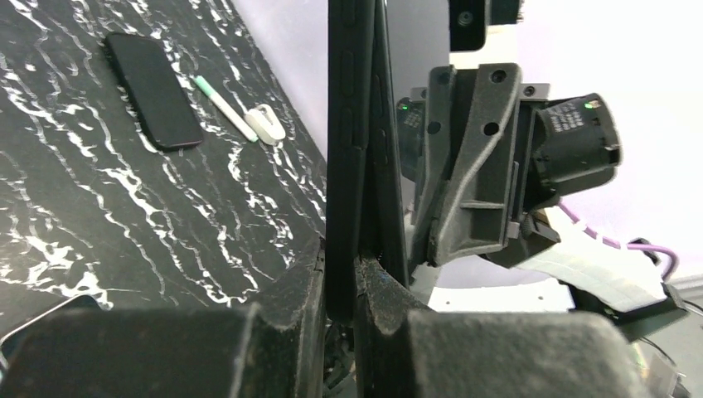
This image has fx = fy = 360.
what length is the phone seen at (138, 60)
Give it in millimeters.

153

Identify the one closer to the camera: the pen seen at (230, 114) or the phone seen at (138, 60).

phone

